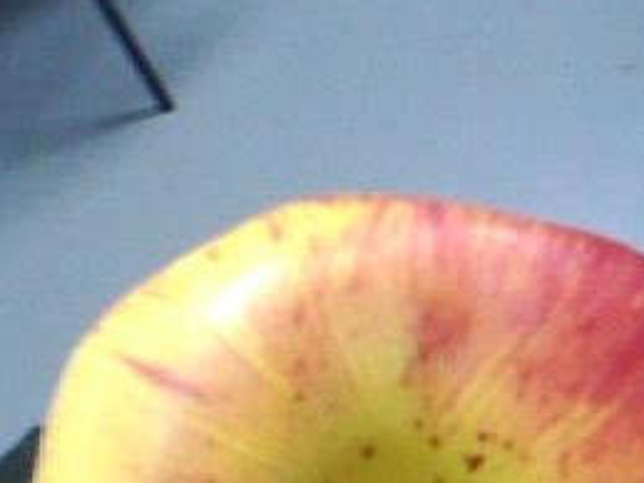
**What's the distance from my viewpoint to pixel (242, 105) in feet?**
5.5 ft.

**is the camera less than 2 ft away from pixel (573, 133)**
No.

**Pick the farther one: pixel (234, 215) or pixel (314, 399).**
Pixel (234, 215).

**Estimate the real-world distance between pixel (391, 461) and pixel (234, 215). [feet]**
4.8 ft.

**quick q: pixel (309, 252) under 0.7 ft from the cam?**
Yes.

